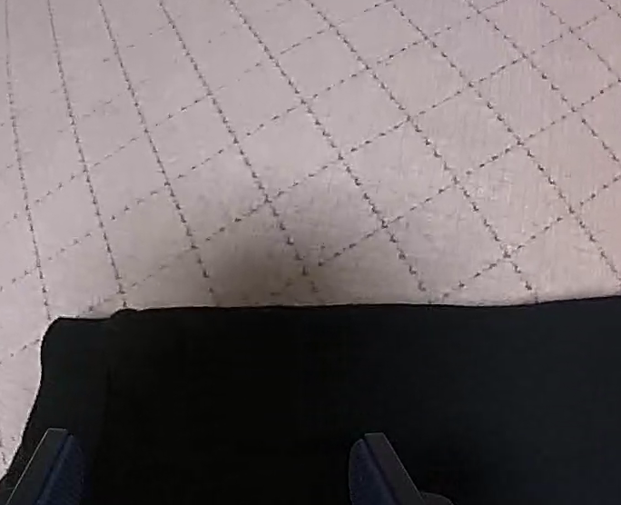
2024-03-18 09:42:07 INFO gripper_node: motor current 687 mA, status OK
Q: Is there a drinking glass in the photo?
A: No, there is no drinking glass in view.
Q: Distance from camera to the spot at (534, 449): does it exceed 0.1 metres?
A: Yes.
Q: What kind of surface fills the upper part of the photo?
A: A pale pinkish cloth with stitched crossing lines
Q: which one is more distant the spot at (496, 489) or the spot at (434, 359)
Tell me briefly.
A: The spot at (434, 359).
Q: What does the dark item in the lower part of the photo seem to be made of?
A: It seems to be made of soft black fabric.
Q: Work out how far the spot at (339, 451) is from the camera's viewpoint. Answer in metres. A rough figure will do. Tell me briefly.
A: Close to 0.18 metres.
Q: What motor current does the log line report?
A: 687 mA
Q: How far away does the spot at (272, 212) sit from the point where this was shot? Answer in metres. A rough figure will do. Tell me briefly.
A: Its depth is about 0.23 metres.
